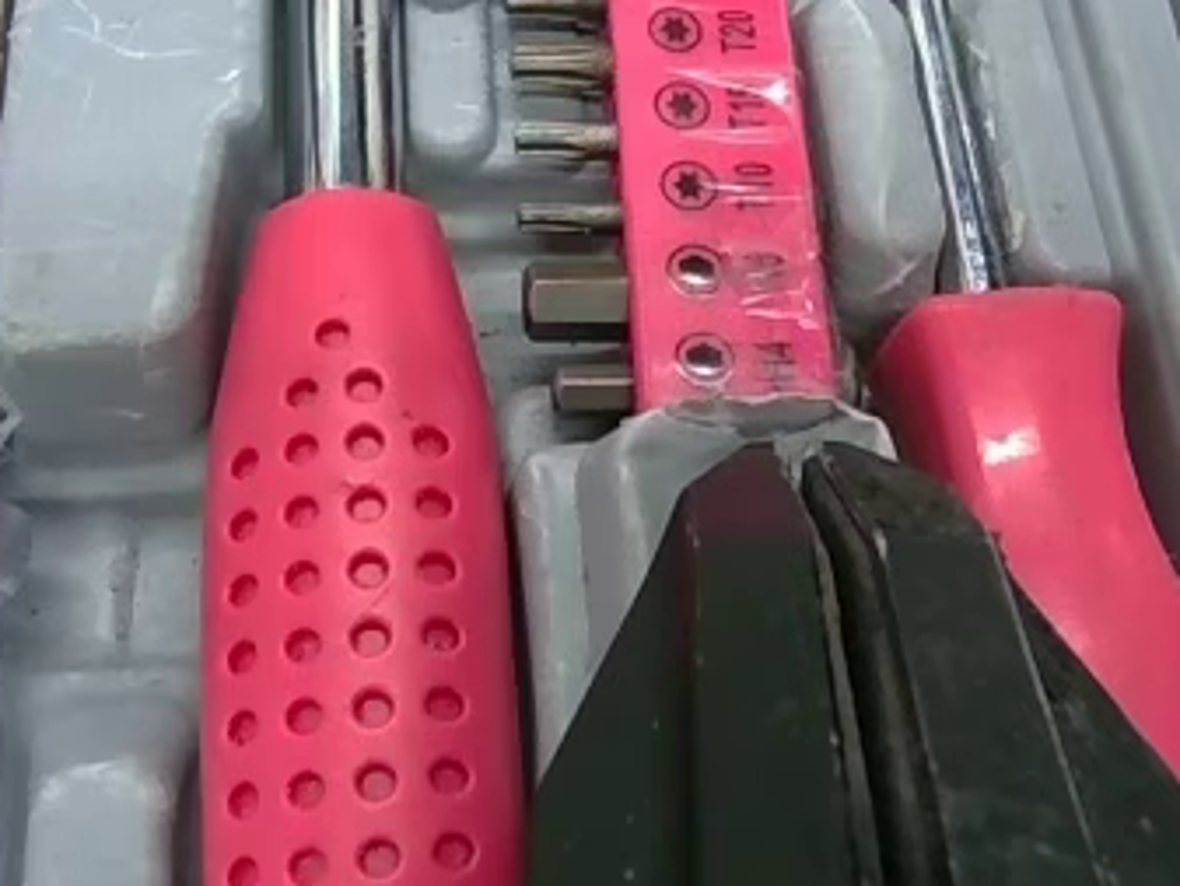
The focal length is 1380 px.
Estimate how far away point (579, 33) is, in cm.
11.9
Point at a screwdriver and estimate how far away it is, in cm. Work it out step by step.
Location: (999, 376)
Opposite edges: (876, 359), (1110, 297)
Span in pixels = sqrt((1110 - 876)^2 + (359 - 297)^2) = 242 px
Actual span ≈ 1.9 cm
Distance = focal length * actual span / span in pixels = 1380 * 1.9 / 242 = 10.8 cm
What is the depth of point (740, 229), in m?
0.108
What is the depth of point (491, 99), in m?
0.115
